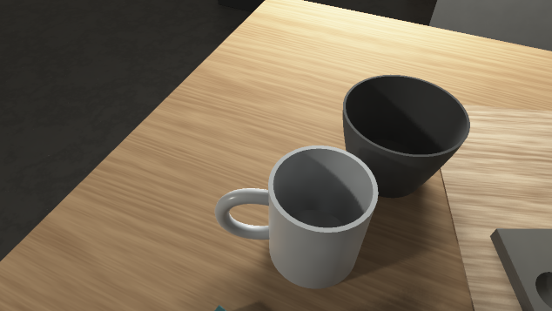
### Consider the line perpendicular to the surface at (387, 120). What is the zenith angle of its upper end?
about 76°

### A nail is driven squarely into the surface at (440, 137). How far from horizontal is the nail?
about 13°

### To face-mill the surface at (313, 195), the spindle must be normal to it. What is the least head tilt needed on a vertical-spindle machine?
about 90°

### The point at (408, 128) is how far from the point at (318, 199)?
about 117 mm

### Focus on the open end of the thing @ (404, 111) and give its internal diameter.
about 91 mm

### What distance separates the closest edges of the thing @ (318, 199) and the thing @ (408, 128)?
about 24 mm

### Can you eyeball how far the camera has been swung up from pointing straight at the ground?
about 42°

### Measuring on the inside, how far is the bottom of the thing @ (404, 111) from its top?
about 63 mm

